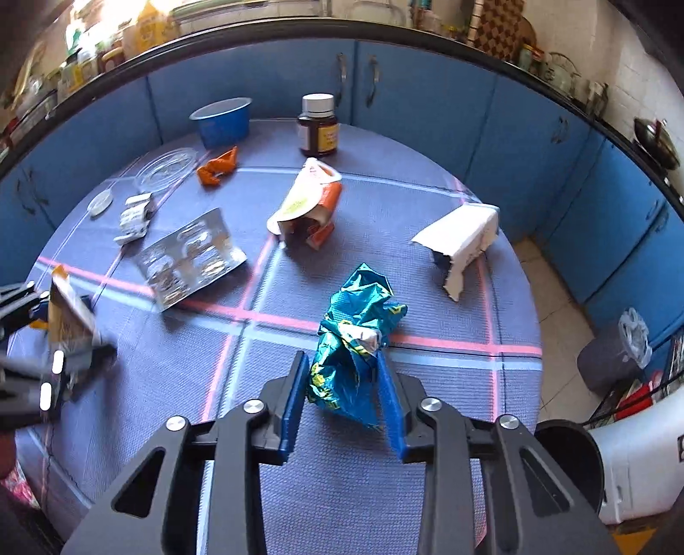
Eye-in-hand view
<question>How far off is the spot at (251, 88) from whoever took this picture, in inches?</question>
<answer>13.2 inches</answer>
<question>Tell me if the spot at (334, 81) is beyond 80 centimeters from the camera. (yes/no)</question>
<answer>no</answer>
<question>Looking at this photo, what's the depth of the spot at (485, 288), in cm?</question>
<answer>17.2 centimeters</answer>
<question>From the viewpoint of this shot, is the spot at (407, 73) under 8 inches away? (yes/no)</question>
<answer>no</answer>
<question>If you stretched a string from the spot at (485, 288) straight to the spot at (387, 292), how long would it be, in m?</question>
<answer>0.093 meters</answer>
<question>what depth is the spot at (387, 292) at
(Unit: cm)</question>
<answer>12.9 centimeters</answer>
